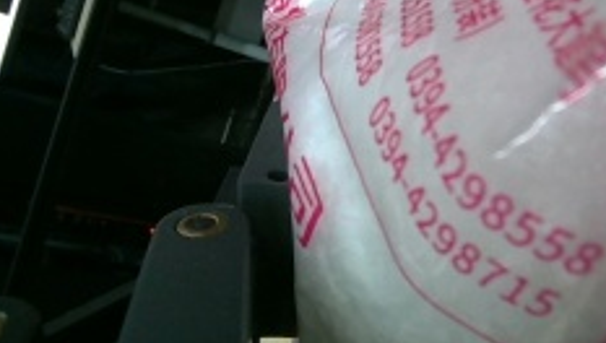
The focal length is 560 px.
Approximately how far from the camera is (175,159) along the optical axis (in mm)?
1706

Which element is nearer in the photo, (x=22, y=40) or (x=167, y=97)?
(x=22, y=40)

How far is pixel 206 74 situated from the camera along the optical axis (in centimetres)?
192.5

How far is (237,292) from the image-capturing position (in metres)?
0.071

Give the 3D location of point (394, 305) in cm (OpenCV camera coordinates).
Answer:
(1.1, 1.6, 6.7)

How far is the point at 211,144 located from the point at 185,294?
160.5cm

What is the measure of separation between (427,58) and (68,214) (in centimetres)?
201.6

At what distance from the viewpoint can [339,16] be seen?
0.081 m

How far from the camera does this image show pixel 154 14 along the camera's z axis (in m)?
1.523

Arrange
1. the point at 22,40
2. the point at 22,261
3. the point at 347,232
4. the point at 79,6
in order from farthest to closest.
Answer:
the point at 22,40
the point at 79,6
the point at 22,261
the point at 347,232

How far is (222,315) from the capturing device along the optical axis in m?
0.067

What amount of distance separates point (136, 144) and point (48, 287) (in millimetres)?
435

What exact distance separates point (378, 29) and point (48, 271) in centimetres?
151.1

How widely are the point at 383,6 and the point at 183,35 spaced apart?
1597 millimetres

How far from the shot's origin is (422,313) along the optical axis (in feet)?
0.210

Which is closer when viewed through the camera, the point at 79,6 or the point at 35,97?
the point at 79,6

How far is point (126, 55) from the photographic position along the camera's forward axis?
5.737 ft

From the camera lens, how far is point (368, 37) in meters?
0.073

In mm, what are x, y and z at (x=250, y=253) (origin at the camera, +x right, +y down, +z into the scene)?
(-7, 11, 81)

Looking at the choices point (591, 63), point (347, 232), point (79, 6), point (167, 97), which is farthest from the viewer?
point (167, 97)

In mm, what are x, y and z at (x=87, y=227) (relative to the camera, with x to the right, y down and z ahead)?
(-699, 180, 1951)

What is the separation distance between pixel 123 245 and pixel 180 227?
1.972 meters

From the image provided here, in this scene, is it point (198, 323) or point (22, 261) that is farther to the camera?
point (22, 261)
